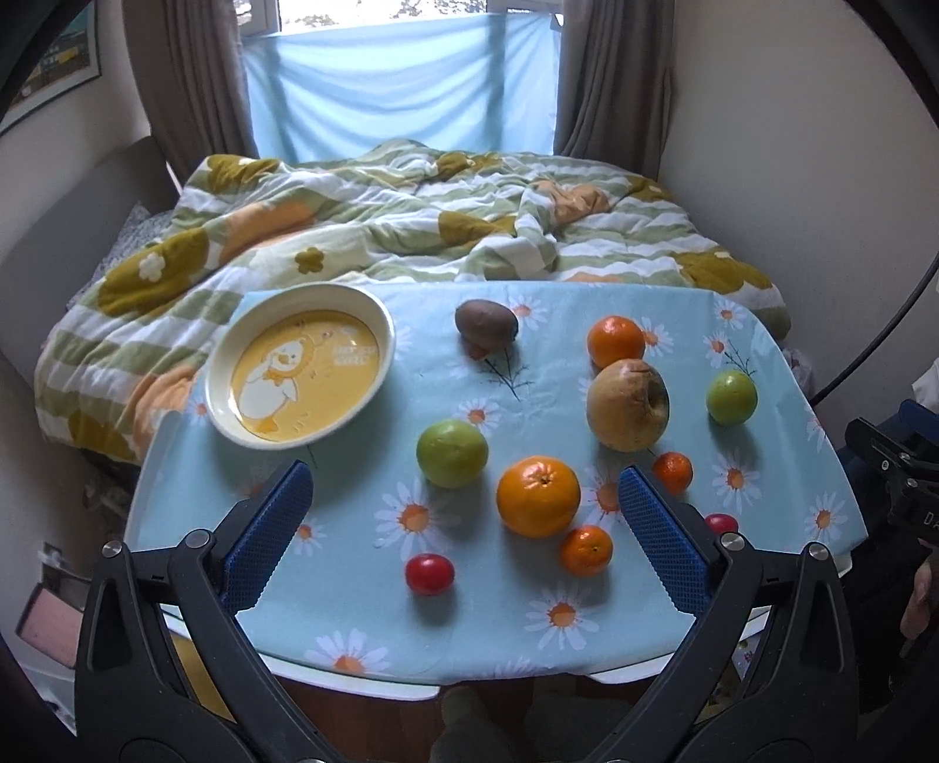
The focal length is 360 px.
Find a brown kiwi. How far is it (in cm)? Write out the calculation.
Location: (486, 321)
Opposite edges: (455, 312), (515, 336)
Size in pixels = sqrt((515 - 455)**2 + (336 - 312)**2) = 65 px
Real size ~ 6.3 cm
Distance = focal length * real size / size in pixels = 360 * 6.3 / 65 = 34.9 cm
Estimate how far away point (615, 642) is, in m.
0.178
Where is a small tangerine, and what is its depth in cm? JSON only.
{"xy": [585, 550], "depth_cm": 20.2}
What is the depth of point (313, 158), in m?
1.305
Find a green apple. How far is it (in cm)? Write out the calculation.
Location: (452, 452)
Opposite edges: (421, 469), (484, 437)
Size in pixels = sqrt((484 - 421)**2 + (469 - 437)**2) = 71 px
Real size ~ 4.9 cm
Distance = focal length * real size / size in pixels = 360 * 4.9 / 71 = 24.8 cm
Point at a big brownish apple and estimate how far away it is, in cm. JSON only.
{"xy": [628, 404], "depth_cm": 23.7}
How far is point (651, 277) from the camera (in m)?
0.650
